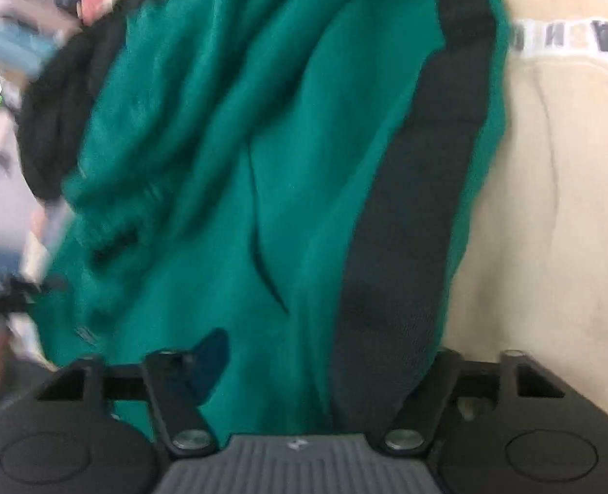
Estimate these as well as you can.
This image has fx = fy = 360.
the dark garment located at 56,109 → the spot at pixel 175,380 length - 81 cm.
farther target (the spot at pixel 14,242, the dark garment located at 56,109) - The spot at pixel 14,242.
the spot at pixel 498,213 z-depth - 13 cm.
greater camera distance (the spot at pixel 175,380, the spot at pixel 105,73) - The spot at pixel 105,73.
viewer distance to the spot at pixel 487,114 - 12 cm.
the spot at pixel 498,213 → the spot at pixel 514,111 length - 5 cm.
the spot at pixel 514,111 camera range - 13 cm.
